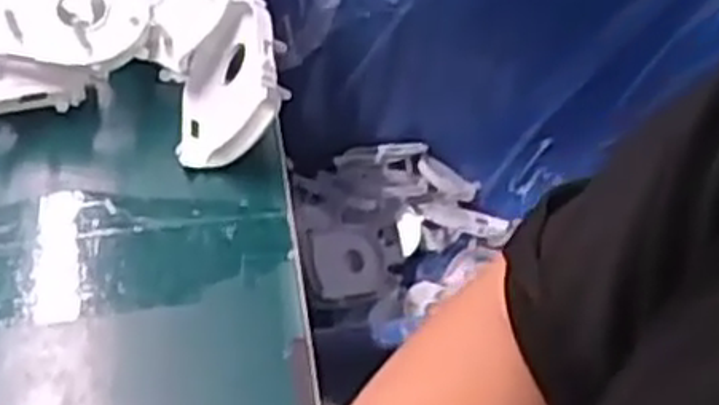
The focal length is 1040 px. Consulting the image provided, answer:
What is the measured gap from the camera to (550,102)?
98.1 centimetres

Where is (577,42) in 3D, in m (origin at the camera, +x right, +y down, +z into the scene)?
(0.201, -0.147, 0.938)

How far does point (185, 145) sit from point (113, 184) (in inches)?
1.54

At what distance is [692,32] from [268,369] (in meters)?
0.61

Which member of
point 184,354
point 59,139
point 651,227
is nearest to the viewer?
point 651,227

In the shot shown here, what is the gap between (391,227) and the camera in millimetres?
987

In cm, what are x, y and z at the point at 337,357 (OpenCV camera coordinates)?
(-1.3, 9.2, 62.4)

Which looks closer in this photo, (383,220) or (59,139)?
(59,139)

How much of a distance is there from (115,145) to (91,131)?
15 mm

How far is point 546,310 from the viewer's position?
0.36 m

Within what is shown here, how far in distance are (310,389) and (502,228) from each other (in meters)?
0.57

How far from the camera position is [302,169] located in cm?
100.9

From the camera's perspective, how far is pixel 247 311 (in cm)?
45.9

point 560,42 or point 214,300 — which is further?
point 560,42

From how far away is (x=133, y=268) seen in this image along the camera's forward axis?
0.47m

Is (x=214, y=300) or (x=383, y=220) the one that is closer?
(x=214, y=300)

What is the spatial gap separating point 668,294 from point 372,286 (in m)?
0.65

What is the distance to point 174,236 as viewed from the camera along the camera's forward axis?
0.48 m

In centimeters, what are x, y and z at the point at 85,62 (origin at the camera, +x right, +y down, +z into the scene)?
(-13.2, -6.8, 50.5)

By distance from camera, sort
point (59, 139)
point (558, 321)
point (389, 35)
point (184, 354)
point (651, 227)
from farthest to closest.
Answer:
point (389, 35), point (59, 139), point (184, 354), point (558, 321), point (651, 227)

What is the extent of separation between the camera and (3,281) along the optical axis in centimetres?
46.8

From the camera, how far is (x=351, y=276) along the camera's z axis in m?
0.94

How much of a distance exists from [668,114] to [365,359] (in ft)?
1.12
